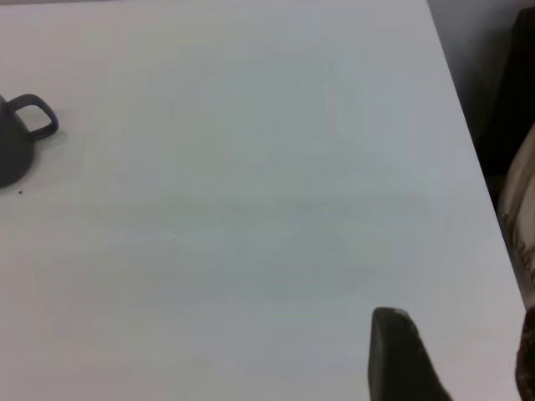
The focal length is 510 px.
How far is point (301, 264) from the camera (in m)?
0.51
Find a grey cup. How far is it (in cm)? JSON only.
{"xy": [12, 150], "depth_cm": 54.1}
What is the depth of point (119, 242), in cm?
52.5
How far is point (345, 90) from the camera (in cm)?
62.7
